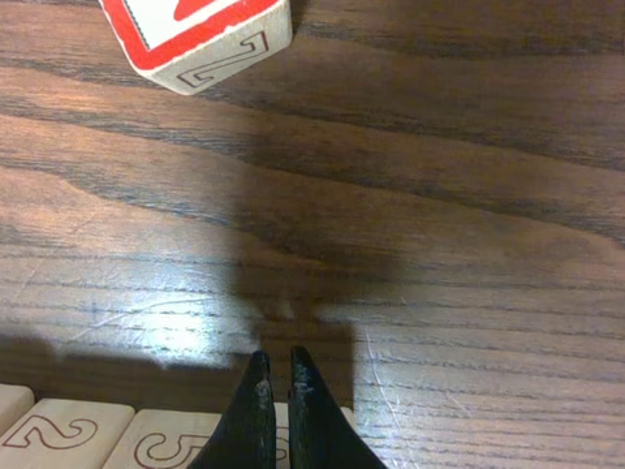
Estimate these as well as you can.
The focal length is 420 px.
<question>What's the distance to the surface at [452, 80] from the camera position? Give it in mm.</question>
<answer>101 mm</answer>
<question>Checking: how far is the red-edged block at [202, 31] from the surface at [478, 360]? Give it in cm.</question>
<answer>10.1 cm</answer>
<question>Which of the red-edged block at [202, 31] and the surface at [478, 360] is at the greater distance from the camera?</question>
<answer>the surface at [478, 360]</answer>
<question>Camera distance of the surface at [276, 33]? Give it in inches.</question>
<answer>3.3 in</answer>
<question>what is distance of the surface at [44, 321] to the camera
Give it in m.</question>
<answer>0.110 m</answer>
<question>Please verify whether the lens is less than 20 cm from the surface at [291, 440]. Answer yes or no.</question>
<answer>yes</answer>
